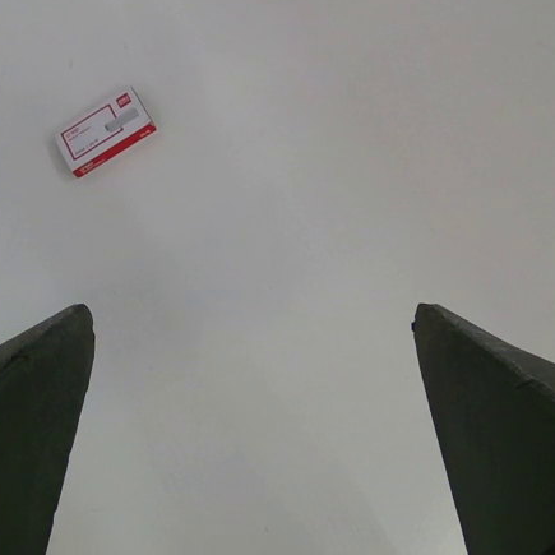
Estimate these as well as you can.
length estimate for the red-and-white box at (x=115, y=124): 7.0 centimetres
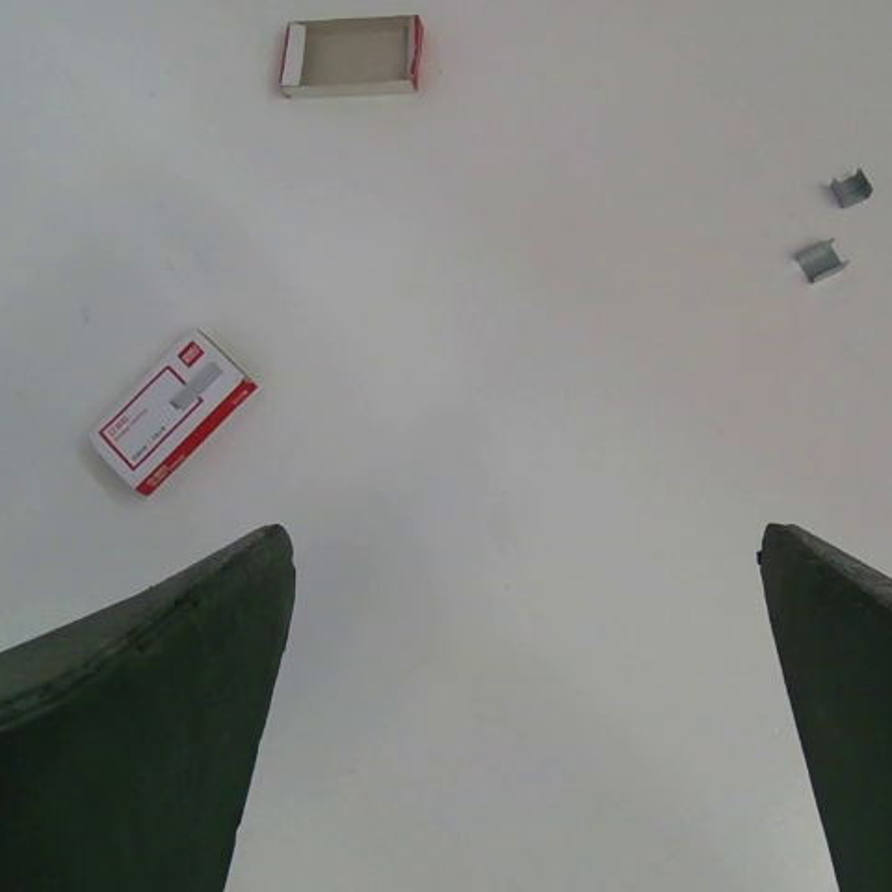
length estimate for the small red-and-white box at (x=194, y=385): 7.0 centimetres
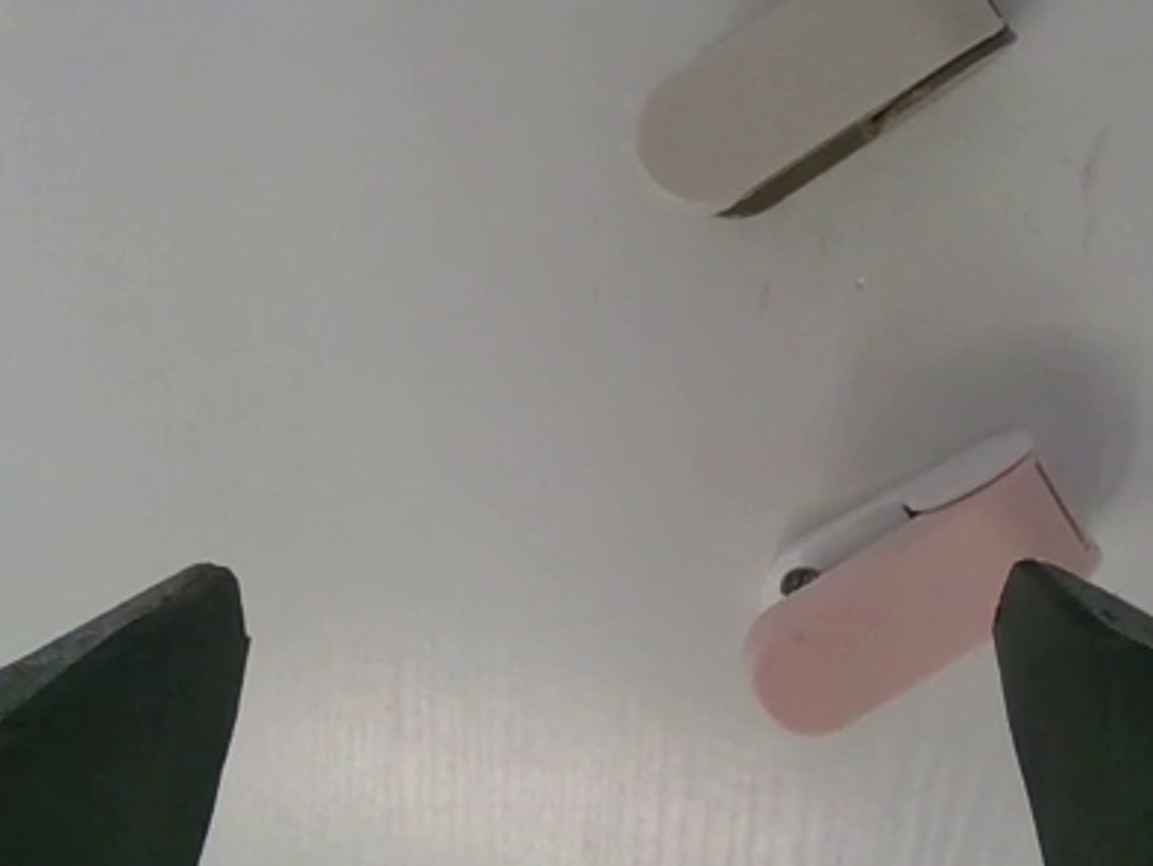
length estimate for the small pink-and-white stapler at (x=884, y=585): 6.2 centimetres
